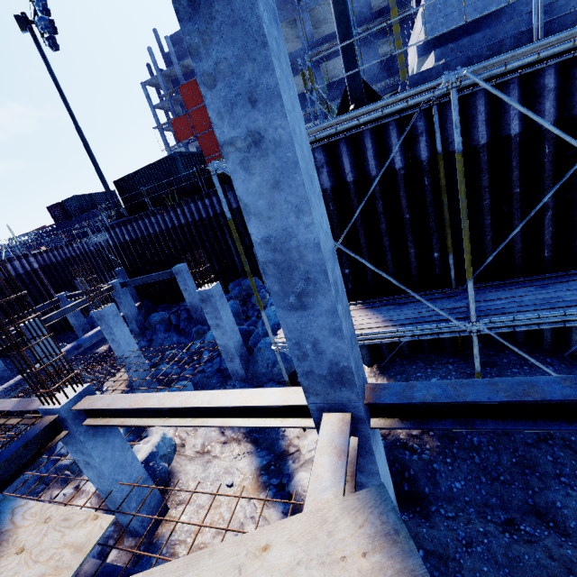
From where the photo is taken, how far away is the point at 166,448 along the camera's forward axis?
7488 mm

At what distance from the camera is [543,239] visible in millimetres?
5801

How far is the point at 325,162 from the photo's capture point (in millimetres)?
6309

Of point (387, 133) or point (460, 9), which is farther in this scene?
point (460, 9)

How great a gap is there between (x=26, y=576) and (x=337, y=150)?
291 inches

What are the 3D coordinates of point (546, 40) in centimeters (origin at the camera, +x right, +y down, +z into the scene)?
(319, -306, 356)

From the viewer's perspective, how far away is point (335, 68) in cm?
2877

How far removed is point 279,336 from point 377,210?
366 centimetres

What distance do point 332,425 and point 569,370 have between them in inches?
252

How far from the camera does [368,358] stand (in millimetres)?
8000

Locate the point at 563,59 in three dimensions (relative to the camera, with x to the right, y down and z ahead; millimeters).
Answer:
(4415, -3678, 4625)

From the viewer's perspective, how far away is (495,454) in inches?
209

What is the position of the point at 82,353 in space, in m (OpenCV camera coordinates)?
(-12.37, 3.93, 17.33)

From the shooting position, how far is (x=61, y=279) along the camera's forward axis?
2733cm

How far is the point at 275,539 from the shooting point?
2.20 metres

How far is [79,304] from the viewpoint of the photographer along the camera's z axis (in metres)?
15.4

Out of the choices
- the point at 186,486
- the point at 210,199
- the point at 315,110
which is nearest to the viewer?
the point at 186,486

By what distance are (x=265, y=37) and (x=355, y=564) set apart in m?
3.63

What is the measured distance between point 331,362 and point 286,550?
150cm

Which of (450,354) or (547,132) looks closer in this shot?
(547,132)

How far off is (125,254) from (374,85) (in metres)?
24.4

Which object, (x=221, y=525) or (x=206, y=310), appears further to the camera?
(x=206, y=310)

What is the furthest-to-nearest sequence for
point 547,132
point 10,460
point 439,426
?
1. point 547,132
2. point 10,460
3. point 439,426
